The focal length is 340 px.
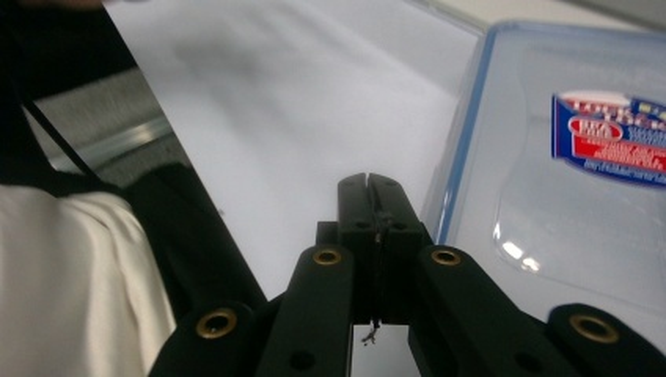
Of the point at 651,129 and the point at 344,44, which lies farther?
the point at 344,44

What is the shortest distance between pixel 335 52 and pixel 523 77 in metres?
0.190

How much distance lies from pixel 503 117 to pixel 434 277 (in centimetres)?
11.2

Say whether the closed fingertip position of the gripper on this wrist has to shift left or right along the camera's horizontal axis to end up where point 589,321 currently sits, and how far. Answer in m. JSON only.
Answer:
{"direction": "right", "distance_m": 0.035}

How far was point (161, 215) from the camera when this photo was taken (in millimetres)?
221

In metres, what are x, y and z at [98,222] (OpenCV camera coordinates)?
(-0.148, 0.022, 0.214)

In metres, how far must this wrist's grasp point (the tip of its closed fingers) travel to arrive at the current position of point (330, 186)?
0.108

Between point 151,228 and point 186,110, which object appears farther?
point 186,110

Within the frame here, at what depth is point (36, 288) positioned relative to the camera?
0.176m

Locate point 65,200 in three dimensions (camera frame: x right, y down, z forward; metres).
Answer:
(-0.180, 0.008, 0.228)

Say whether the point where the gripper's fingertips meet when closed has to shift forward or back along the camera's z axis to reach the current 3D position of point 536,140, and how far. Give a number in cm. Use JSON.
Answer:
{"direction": "forward", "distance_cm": 3.0}

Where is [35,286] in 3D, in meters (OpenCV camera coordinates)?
(-0.154, 0.051, 0.176)

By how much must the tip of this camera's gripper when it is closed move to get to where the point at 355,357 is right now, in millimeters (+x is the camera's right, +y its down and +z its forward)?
(2, 71, 44)

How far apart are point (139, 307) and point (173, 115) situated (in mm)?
159

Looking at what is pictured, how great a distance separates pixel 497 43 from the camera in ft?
0.618

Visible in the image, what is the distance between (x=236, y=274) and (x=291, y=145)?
0.098 meters

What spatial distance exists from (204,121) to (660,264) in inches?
11.65

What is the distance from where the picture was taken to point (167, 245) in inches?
8.18

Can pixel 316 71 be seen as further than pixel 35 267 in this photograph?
Yes

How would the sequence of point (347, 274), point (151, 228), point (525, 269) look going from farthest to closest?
1. point (151, 228)
2. point (525, 269)
3. point (347, 274)

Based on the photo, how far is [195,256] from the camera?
0.662 feet

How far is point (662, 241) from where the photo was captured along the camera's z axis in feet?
0.562

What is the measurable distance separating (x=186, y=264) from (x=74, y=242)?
0.068m

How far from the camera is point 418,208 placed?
204 millimetres

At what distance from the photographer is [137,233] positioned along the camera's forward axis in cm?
21.1

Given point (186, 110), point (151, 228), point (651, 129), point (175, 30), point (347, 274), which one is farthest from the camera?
point (175, 30)

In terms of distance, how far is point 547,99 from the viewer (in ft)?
0.510
